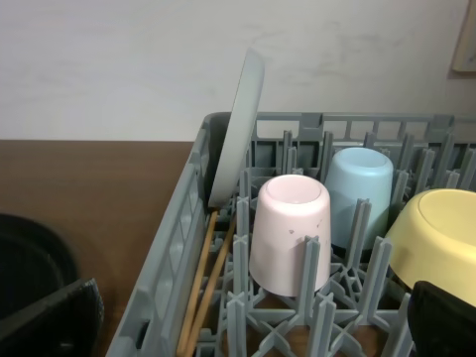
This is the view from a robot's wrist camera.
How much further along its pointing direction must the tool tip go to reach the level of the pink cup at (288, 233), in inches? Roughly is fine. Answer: It's 5 inches.
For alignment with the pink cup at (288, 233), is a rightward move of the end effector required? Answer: yes
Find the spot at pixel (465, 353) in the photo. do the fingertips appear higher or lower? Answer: In the photo, the fingertips appear higher than the spot at pixel (465, 353).
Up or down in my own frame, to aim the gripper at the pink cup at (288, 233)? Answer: It's down in the gripper's frame.
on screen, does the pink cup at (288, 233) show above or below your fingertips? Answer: The pink cup at (288, 233) appears above the fingertips in the image.
